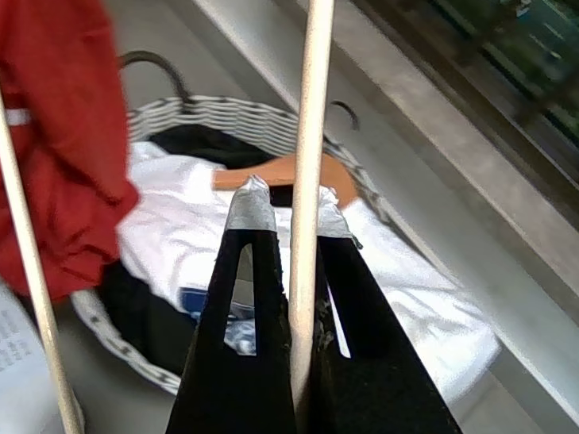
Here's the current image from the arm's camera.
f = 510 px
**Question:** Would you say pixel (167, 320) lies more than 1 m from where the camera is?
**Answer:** No

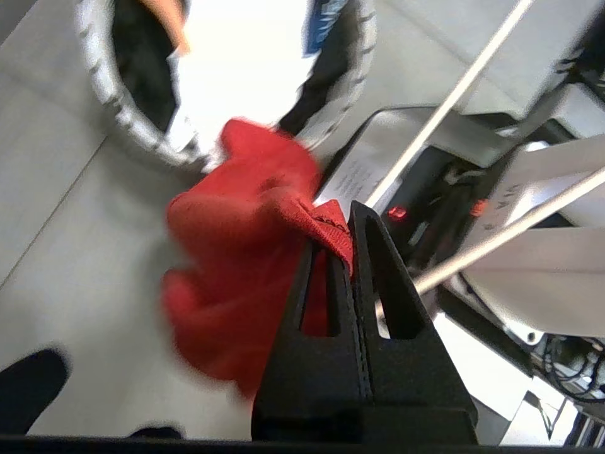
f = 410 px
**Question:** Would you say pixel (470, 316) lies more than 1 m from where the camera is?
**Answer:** No

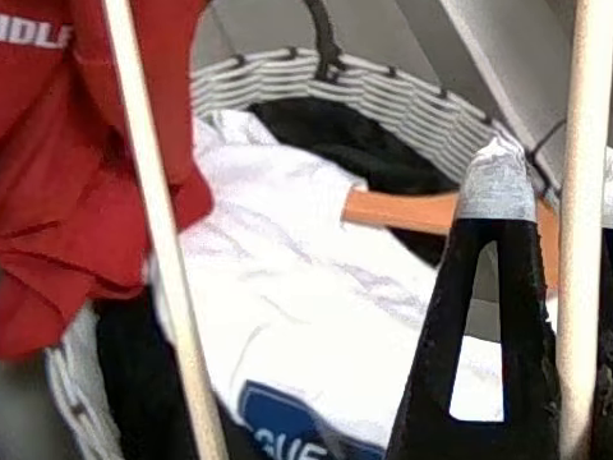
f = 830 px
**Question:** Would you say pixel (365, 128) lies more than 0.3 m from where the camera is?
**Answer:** Yes

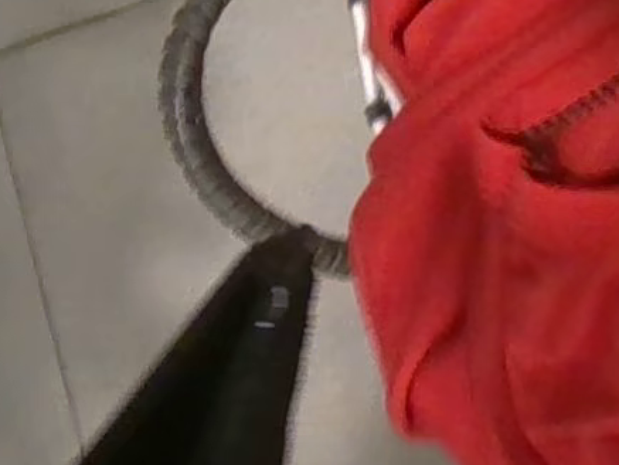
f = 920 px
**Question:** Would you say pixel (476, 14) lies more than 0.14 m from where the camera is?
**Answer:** Yes

